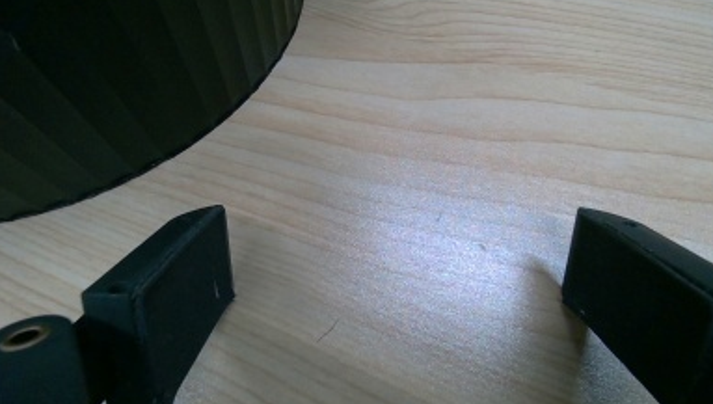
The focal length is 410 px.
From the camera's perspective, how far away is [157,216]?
0.110 meters

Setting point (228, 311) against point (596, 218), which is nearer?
point (596, 218)

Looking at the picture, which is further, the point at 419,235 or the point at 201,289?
the point at 419,235

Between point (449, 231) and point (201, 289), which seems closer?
point (201, 289)

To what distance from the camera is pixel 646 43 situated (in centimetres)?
14.0

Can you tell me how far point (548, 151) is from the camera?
119 millimetres

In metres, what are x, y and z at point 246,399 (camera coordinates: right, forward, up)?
(-0.024, 0.089, -0.043)

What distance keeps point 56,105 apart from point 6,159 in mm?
19

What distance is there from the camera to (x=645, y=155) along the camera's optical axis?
4.64 inches

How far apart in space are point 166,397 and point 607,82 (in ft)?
0.489

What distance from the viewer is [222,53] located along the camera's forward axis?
0.110 meters

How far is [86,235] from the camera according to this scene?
10.8 cm

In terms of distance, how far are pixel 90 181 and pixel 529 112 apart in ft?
0.423

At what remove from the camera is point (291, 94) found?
130 mm

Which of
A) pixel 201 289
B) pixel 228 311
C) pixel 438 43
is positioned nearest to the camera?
pixel 201 289

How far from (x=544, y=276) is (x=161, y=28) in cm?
10.8

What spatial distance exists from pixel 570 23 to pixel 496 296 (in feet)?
0.359

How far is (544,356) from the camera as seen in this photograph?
0.092 meters

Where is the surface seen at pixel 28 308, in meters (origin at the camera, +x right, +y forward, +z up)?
(-0.080, 0.099, -0.026)

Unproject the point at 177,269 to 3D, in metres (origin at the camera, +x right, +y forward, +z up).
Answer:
(-0.029, 0.067, -0.011)

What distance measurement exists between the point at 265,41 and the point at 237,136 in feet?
0.101

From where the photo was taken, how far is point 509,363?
9.1 centimetres

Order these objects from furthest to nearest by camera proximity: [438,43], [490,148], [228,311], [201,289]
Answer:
[438,43] → [490,148] → [228,311] → [201,289]
